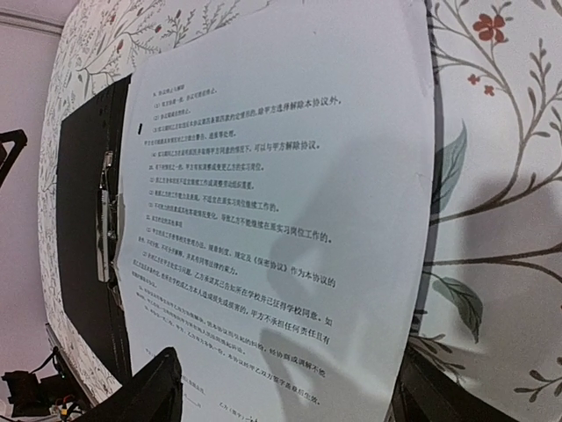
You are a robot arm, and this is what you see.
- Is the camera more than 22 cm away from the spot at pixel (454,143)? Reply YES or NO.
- NO
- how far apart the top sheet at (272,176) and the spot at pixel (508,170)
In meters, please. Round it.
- I'd say 0.09 m.
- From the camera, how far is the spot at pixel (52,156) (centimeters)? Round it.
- I'd say 40 cm.
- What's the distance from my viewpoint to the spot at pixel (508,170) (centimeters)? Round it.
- It's roughly 8 cm from the lens.
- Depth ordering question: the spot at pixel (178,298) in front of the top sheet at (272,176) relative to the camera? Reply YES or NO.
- NO
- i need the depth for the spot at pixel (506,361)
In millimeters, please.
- Around 76 mm.
